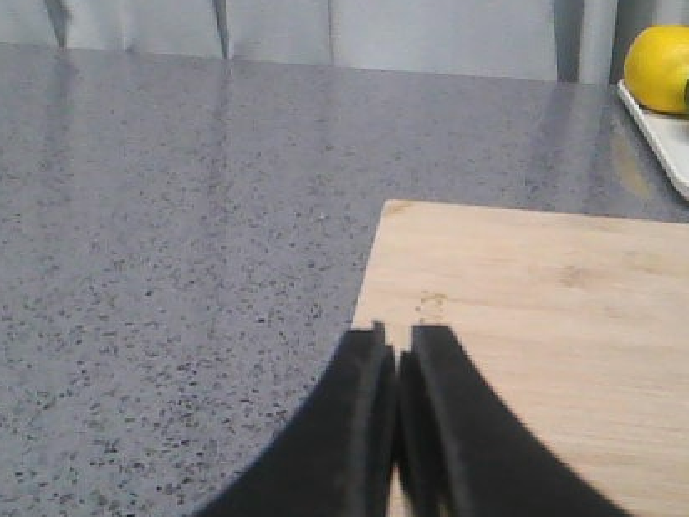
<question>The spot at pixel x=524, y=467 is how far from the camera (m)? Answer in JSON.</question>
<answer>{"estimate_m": 0.081}</answer>
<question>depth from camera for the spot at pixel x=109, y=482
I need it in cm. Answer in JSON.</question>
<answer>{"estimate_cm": 23.4}</answer>
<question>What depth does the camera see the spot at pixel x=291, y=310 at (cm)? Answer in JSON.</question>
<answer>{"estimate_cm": 31.8}</answer>
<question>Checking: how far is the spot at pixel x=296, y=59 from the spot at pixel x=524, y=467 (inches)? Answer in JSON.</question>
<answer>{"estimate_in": 24.9}</answer>
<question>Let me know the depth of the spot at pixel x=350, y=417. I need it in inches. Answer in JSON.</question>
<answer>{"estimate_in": 3.7}</answer>
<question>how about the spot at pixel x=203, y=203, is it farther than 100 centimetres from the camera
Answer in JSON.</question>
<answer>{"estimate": false}</answer>
